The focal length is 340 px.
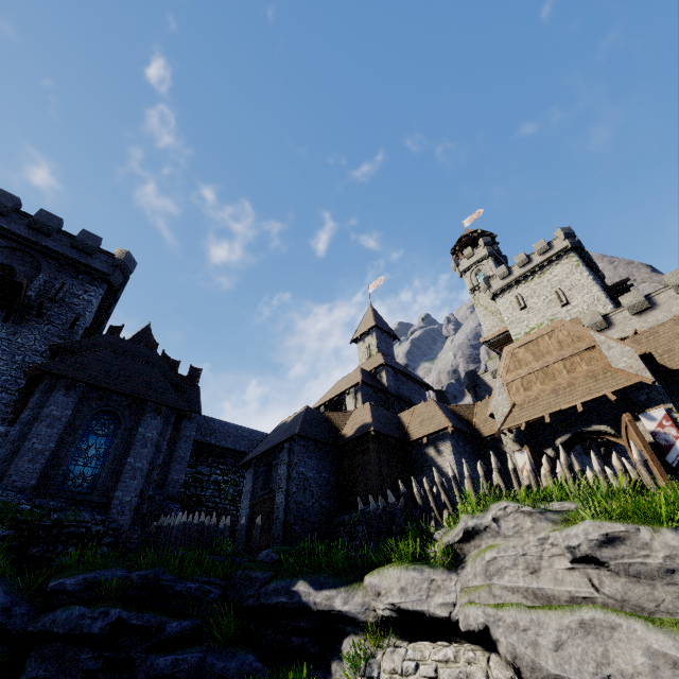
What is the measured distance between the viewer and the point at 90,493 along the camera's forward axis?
48.6 ft

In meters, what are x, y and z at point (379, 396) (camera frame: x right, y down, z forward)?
(3.22, 4.60, 27.48)

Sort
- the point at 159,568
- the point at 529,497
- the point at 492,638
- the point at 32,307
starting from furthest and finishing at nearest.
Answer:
the point at 32,307 → the point at 159,568 → the point at 529,497 → the point at 492,638

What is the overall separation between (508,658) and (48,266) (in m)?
30.9

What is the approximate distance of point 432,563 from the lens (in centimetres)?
873

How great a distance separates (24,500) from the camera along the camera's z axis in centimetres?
1290

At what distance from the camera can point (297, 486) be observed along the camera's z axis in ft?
58.7

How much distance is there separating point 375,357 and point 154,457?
21.4 m

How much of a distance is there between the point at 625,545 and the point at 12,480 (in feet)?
62.9

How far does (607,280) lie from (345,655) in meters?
93.6

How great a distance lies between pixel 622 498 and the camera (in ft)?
22.6

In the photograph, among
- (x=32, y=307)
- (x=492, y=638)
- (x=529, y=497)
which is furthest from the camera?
(x=32, y=307)

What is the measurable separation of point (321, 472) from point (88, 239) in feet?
78.7

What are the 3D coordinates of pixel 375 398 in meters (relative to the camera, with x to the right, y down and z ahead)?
(2.82, 4.68, 26.97)

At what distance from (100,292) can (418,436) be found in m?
24.6

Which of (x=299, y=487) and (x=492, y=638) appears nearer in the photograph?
(x=492, y=638)

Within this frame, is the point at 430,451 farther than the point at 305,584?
Yes

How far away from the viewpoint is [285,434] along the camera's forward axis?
804 inches

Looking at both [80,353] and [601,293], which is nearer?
[80,353]

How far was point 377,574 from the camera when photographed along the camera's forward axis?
364 inches

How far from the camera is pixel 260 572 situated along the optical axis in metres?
11.3

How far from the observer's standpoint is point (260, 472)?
69.4 ft

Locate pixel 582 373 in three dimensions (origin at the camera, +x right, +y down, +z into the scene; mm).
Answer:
(10735, 1520, 14969)
